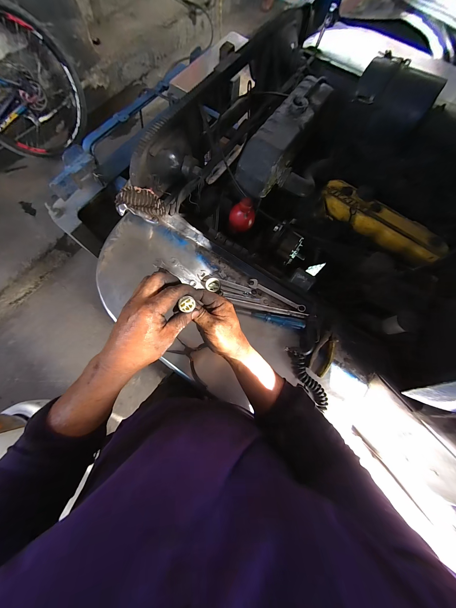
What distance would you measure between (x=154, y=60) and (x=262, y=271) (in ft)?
8.173

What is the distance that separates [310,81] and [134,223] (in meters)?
0.758

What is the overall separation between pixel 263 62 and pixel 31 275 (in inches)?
66.62

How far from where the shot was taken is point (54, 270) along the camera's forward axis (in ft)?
4.885

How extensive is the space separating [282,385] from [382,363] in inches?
16.98

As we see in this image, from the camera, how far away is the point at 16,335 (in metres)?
1.364

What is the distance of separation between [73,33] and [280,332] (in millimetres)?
2299

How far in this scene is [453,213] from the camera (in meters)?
0.871

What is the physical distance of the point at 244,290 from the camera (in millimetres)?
599

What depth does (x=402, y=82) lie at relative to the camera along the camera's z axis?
69.6 cm

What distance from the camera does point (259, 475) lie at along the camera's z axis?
228 millimetres

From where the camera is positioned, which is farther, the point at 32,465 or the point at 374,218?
the point at 374,218

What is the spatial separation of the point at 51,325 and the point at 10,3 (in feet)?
5.462

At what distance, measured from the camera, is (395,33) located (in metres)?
1.326

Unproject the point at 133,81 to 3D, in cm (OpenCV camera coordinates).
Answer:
(-80.5, -190.3, 183.8)

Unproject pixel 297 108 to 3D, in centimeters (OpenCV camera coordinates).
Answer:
(21.7, -61.4, 67.6)

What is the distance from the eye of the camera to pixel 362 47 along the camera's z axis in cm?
101.4

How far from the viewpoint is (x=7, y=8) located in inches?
41.52

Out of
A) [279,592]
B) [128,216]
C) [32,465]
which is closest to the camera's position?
[279,592]

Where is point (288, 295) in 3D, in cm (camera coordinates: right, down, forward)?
(17.0, -2.4, 60.4)

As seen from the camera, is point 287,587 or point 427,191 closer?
point 287,587

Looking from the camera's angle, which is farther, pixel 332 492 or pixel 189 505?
pixel 332 492

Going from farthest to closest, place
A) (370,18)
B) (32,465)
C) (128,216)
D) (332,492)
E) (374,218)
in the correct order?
(370,18), (374,218), (128,216), (332,492), (32,465)
